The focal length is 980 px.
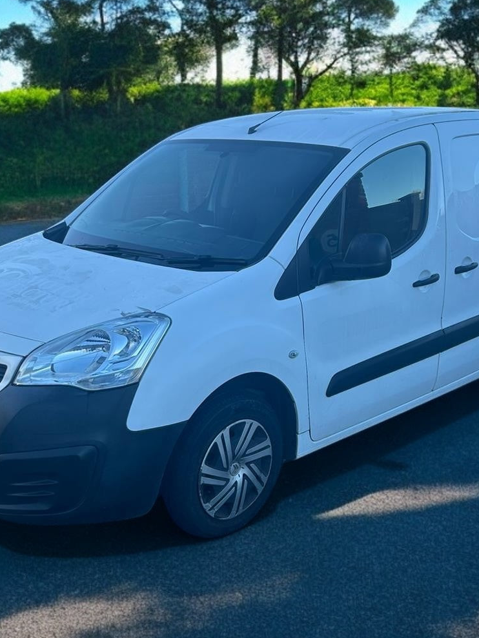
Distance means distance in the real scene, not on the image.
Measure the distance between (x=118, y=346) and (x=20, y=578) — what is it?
1001mm

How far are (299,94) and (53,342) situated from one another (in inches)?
1182

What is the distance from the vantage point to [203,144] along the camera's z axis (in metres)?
5.42

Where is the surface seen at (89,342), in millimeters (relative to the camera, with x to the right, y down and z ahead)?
(-595, 95, 3861)

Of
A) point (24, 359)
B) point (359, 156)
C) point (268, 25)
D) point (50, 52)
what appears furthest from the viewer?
point (268, 25)

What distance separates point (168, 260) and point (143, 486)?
1.11m

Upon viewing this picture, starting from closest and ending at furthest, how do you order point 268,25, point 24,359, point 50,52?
point 24,359 < point 50,52 < point 268,25

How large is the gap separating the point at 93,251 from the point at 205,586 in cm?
176

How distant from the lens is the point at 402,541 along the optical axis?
426cm

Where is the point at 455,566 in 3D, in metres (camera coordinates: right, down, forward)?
(0.89, 1.02, 4.05)

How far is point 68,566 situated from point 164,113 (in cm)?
2548

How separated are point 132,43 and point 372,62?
9.14m

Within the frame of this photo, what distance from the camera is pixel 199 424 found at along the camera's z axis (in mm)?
4000

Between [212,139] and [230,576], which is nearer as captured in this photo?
[230,576]

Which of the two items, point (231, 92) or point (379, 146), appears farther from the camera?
point (231, 92)

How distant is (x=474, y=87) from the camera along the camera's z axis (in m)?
35.9

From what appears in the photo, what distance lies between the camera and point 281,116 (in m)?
5.47

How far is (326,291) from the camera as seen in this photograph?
177 inches

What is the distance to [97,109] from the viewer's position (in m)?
26.2

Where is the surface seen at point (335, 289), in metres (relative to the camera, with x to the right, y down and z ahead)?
(0.44, -0.13, 4.54)

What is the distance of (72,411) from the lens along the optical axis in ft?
12.3

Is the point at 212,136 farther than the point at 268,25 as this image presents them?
No

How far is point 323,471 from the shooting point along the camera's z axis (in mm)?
5016
